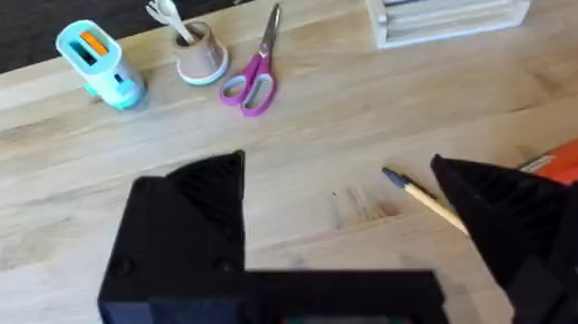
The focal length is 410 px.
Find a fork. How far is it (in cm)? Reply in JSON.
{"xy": [167, 12], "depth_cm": 55.0}
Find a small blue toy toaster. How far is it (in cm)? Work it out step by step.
Position in the image: (100, 62)
Opposite edges: (71, 24), (132, 107)
Size in pixels = sqrt((132 - 71)^2 + (107 - 24)^2) = 103 px
Real size: about 14.9 cm
Depth = focal length * real size / size in pixels = 410 * 14.9 / 103 = 59.3 cm
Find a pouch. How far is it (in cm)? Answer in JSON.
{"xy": [577, 162], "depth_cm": 35.8}
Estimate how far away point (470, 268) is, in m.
0.404
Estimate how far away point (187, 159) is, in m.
0.535
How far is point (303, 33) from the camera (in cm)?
58.8
